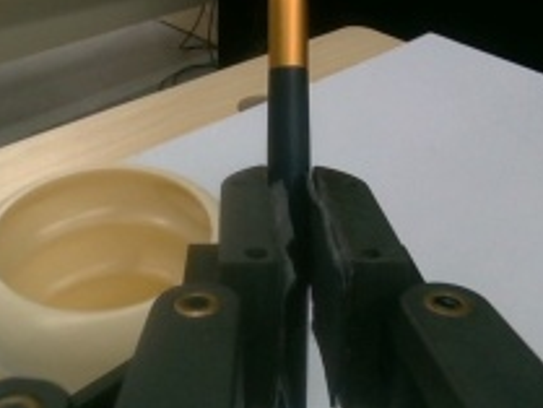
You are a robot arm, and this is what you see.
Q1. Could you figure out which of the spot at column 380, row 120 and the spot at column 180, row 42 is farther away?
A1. The spot at column 180, row 42.

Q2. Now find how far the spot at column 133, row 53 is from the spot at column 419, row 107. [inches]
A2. About 61.5 inches.

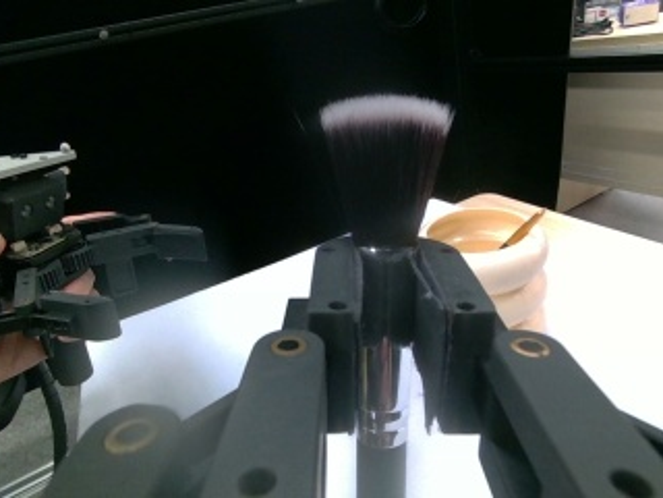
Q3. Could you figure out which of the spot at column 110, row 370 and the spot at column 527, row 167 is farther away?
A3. The spot at column 527, row 167.

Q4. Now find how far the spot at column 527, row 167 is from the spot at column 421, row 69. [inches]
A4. About 18.6 inches.

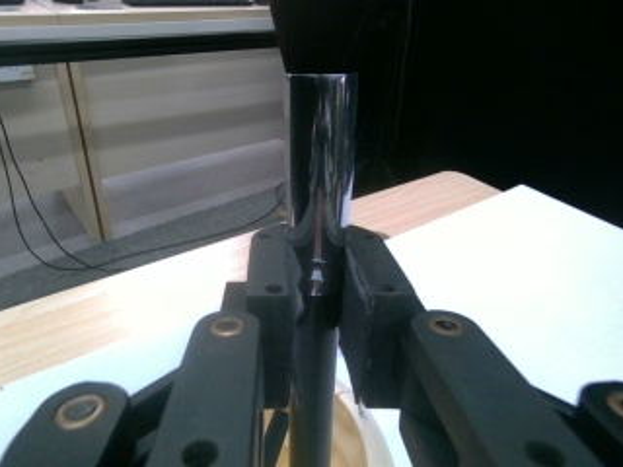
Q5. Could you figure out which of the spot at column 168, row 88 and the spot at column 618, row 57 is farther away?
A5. The spot at column 168, row 88.

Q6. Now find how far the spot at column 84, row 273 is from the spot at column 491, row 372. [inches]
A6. About 59.1 inches.

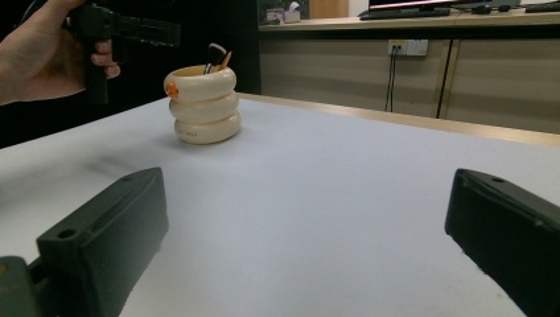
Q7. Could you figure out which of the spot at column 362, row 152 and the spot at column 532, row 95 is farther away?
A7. The spot at column 532, row 95.

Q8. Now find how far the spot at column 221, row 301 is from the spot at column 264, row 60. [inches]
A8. About 70.7 inches.

